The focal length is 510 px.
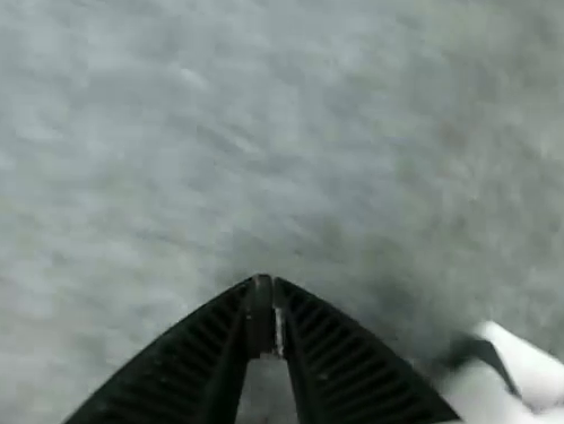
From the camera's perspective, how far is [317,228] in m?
0.12

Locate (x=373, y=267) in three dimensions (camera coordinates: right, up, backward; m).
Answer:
(0.022, -0.013, -0.123)

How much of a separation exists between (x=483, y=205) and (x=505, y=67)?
0.107 ft

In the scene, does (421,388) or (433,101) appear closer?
(421,388)

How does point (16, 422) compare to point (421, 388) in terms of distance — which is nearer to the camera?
point (421, 388)

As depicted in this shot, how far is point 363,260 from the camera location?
122 mm

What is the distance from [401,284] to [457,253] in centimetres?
1.6

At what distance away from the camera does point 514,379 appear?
5.16 inches

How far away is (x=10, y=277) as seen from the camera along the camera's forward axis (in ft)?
0.36

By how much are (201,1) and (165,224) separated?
4.6 cm

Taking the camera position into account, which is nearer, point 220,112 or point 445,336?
point 220,112

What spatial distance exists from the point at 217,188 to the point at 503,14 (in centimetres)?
7.5

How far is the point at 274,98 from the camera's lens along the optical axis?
4.31 inches

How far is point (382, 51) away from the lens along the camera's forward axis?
0.366 ft

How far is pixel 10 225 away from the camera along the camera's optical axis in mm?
107

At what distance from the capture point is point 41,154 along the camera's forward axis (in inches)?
4.14

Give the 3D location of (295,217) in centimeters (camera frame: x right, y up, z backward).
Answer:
(0.3, -0.1, -11.6)

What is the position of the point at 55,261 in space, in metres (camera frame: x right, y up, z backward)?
(-0.047, -0.010, -0.110)

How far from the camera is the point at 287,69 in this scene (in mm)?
109

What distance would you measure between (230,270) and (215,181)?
21 millimetres

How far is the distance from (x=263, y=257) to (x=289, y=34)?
49mm
